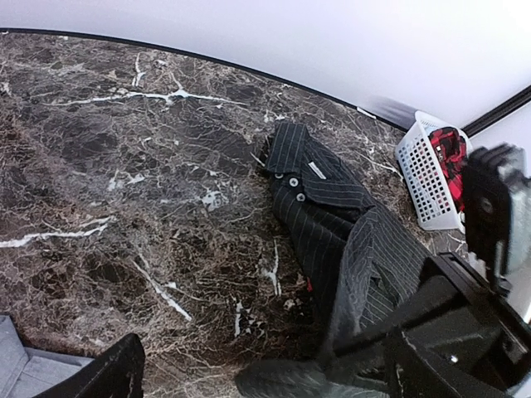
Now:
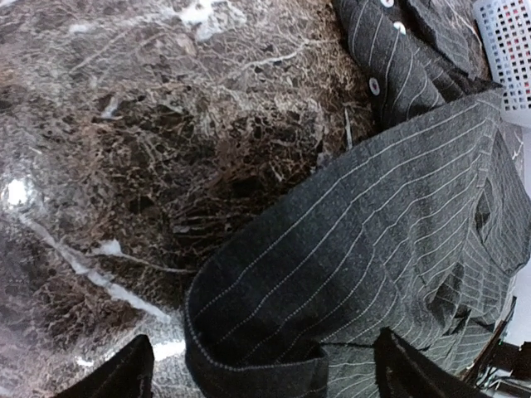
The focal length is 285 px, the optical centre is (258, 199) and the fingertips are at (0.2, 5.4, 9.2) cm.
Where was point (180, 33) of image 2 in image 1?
[202, 208]
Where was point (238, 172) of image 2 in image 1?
[223, 264]
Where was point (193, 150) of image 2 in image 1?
[206, 254]
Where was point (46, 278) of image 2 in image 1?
[143, 292]
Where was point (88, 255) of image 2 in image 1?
[162, 286]
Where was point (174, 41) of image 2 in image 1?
[200, 211]
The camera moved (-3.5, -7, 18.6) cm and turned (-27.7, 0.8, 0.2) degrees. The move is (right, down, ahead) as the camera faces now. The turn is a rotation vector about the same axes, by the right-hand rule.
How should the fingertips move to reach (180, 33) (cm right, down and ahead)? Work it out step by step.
In image 1: (202, 208)
Lens distortion: too large to triangulate
Estimated depth ≈ 10.9 cm
Right of the camera ≈ -3.5 cm
Down from the camera ≈ -7.4 cm
From the fingertips = (right, down, depth) - fingertips = (-3.5, -7.4, 10.9) - (0.2, 5.4, 9.2) = (-3.7, -12.8, 1.7) cm
Between the fingers? no
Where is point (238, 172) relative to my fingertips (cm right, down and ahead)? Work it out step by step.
In image 1: (223, 264)
Lens distortion: small
With the camera's turn undone = (223, 264) rotated by (27.7, -0.8, -0.2) degrees = (219, 124)
Disparity in y = 124 - 172 = -48 px
Pixels from centre = 124 - 199 = -75 px
Depth = (focal length × move down - pixels from centre × move ahead) / disparity = (285 × (-7) - (-75) × 18.6) / (-48) = (-1995 - (-1395)) / (-48) = -600 / (-48) = 12.5 cm
Right of the camera = (x - centre x) × depth / focal length = (238 - 258) × 12.5 / 285 = -0.9 cm
Down from the camera = (y - centre y) × depth / focal length = (172 - 199) × 12.5 / 285 = -1.2 cm
From the fingertips = (right, down, depth) - fingertips = (-0.9, -1.2, 12.5) - (0.2, 5.4, 9.2) = (-1.1, -6.6, 3.3) cm
Between the fingers? no
